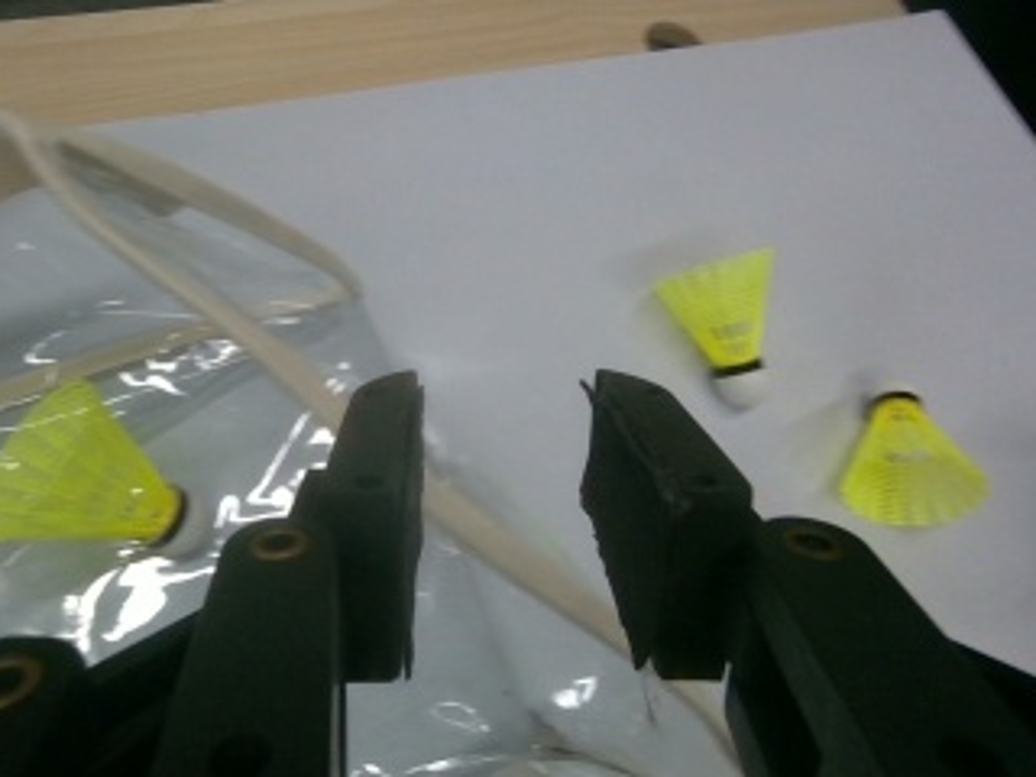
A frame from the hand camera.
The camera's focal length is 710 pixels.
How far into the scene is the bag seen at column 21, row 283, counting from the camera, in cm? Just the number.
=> 33.5
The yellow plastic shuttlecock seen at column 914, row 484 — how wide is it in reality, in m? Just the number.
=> 0.060
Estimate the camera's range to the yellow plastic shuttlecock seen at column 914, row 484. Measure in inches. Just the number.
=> 15.3
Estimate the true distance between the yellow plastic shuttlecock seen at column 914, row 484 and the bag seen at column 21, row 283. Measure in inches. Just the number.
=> 18.9
